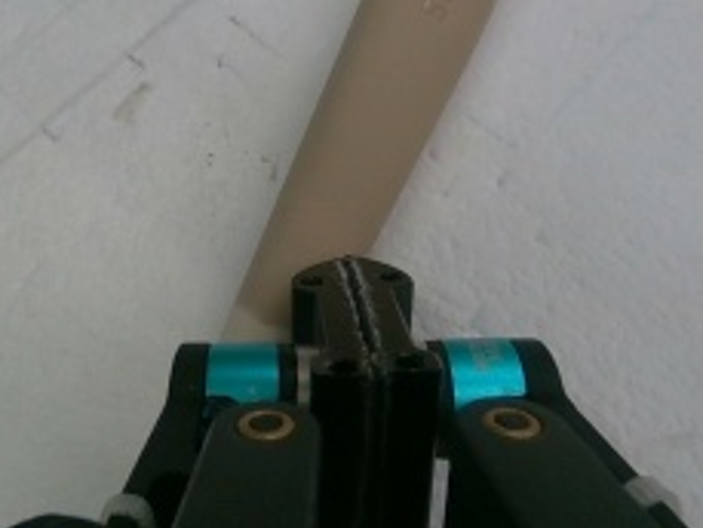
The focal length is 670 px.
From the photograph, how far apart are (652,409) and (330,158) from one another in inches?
2.56

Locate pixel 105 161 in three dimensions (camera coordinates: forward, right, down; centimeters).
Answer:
(12.8, -4.9, -2.0)

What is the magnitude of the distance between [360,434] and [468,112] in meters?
0.08

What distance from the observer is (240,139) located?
13.0 cm

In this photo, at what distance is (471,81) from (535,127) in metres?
0.02

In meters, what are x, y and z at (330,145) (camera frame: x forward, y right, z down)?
(0.102, -0.003, -0.018)

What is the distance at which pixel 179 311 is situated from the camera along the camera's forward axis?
0.382ft

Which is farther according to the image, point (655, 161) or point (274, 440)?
point (655, 161)

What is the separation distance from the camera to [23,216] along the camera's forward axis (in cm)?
12.4

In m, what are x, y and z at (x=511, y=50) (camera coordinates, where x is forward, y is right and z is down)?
(0.139, 0.031, -0.042)

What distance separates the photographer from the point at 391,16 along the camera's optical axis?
0.11 m

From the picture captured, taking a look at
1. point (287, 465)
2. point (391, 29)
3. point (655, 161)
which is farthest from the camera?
point (655, 161)

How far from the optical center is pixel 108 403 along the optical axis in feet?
0.36

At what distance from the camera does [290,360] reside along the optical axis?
0.08 meters

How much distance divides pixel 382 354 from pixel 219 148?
0.222 feet

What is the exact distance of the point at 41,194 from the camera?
0.12 m

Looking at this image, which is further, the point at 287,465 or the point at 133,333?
the point at 133,333

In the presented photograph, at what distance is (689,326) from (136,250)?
0.316 feet

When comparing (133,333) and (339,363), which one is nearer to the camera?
(339,363)

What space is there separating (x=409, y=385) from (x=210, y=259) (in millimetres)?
57

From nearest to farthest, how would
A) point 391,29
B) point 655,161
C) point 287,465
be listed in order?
1. point 287,465
2. point 391,29
3. point 655,161

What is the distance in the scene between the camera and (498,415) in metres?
0.07

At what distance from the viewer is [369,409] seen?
0.07 metres
